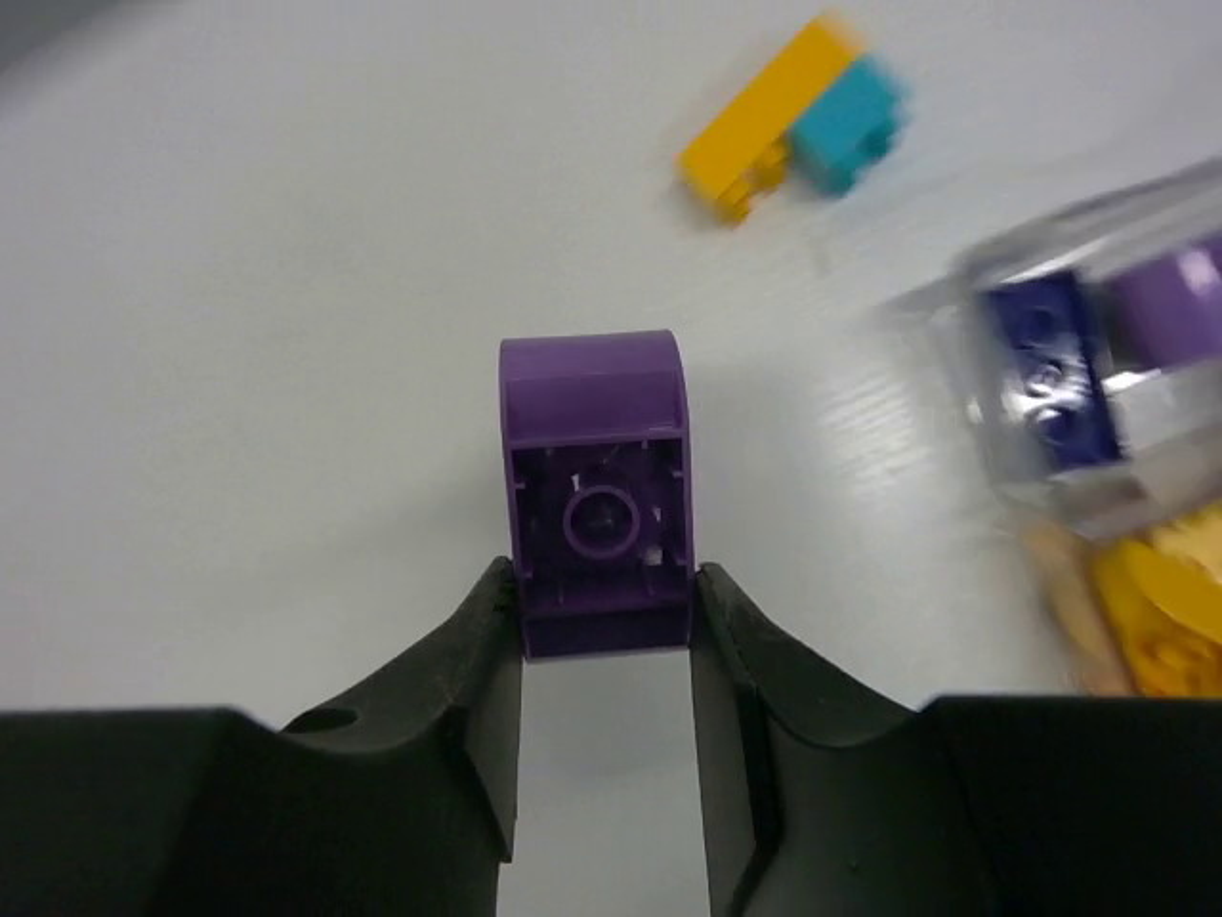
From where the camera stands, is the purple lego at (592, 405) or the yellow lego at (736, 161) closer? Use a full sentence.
Weighing the purple lego at (592, 405) against the yellow lego at (736, 161) for camera distance, the nearer is the purple lego.
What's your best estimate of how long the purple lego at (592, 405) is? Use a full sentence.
The object referred to as the purple lego at (592, 405) is roughly 57mm long.
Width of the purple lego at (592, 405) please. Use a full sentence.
To grasp the purple lego at (592, 405), the gripper must open about 32mm.
